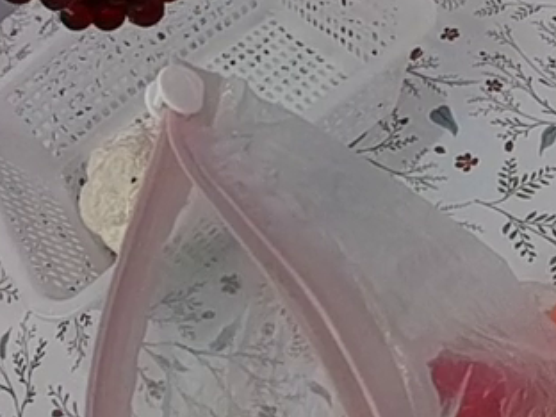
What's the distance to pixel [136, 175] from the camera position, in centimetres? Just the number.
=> 42.7
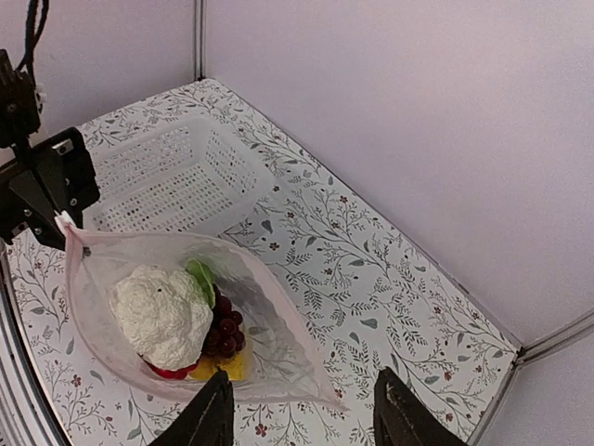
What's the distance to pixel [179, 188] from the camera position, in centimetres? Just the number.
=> 61.5
